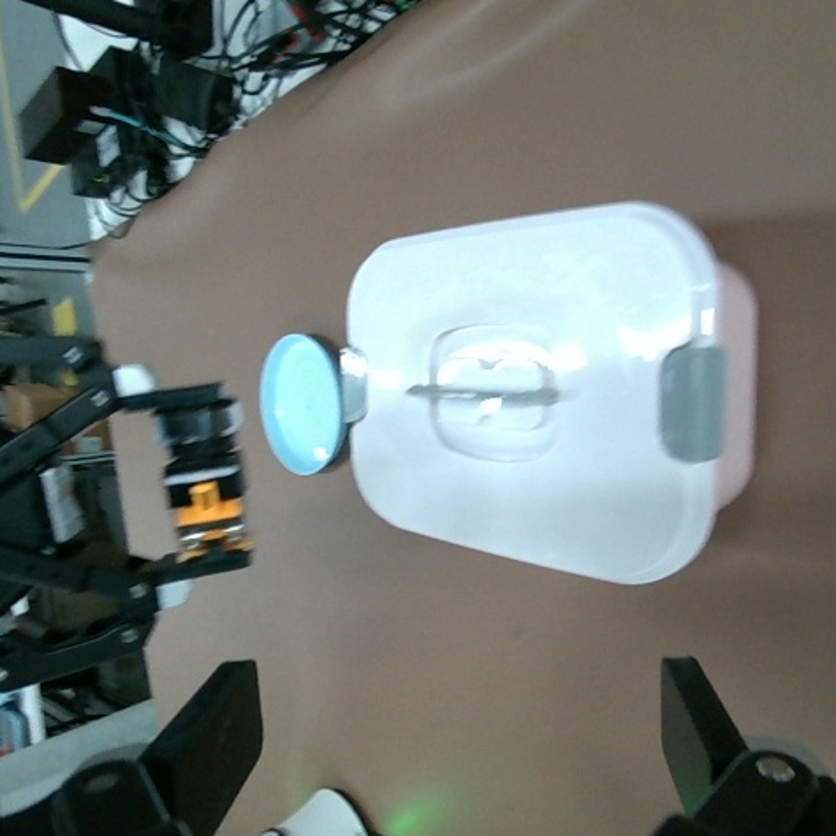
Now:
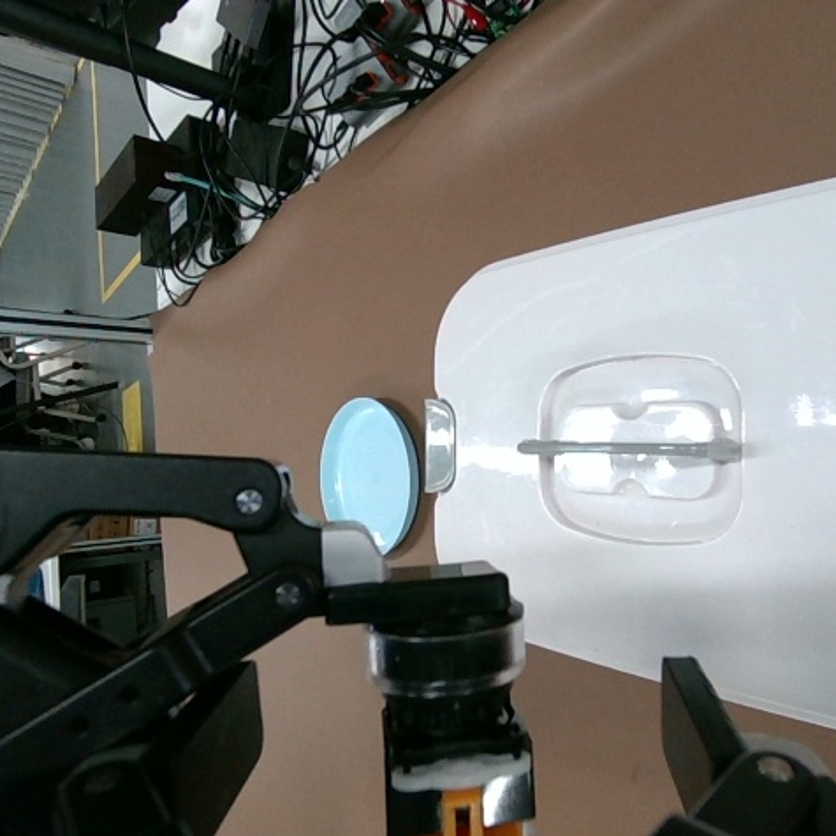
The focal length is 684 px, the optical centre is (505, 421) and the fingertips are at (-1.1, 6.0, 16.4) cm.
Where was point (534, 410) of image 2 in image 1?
[422, 361]
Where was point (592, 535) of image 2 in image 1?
[463, 455]
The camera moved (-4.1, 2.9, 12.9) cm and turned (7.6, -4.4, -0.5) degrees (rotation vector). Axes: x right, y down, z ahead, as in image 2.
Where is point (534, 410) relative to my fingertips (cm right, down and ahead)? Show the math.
Match in image 1: (422, 361)
Lens distortion: small
Corrected for the turn = (422, 361) rotated by (-7.6, 4.4, 0.5) degrees = (475, 452)
Parallax in x = 475 - 534 = -59 px
Pixels from centre = 475 - 505 = -30 px
Depth = (focal length * move right - pixels from centre * move ahead) / parallax = (684 * (-4.1) - (-30) * 12.9) / (-59) = (-2804.4 - (-387)) / (-59) = -2417.4 / (-59) = 41.0 cm
Right of the camera = (x - centre x) * depth / focal length = (534 - 505) * 41.0 / 684 = 1.7 cm
Down from the camera = (y - centre y) * depth / focal length = (410 - 421) * 41.0 / 684 = -0.7 cm
From the fingertips = (right, down, depth) - fingertips = (1.7, -0.7, 41.0) - (-1.1, 6.0, 16.4) = (2.8, -6.7, 24.6) cm
Is that point where the fingertips would close? no
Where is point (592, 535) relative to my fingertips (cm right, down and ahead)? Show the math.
Match in image 1: (463, 455)
Lens distortion: small
Corrected for the turn = (463, 455) rotated by (-7.6, 4.4, 0.5) degrees = (515, 547)
Parallax in x = 515 - 592 = -77 px
Pixels from centre = 515 - 505 = 10 px
Depth = (focal length * move right - pixels from centre * move ahead) / parallax = (684 * (-4.1) - 10 * 12.9) / (-77) = (-2804.4 - 129) / (-77) = -2933.4 / (-77) = 38.1 cm
Right of the camera = (x - centre x) * depth / focal length = (592 - 505) * 38.1 / 684 = 4.8 cm
Down from the camera = (y - centre y) * depth / focal length = (535 - 421) * 38.1 / 684 = 6.4 cm
From the fingertips = (right, down, depth) - fingertips = (4.8, 6.4, 38.1) - (-1.1, 6.0, 16.4) = (5.9, 0.4, 21.7) cm
Is that point where the fingertips would close? no
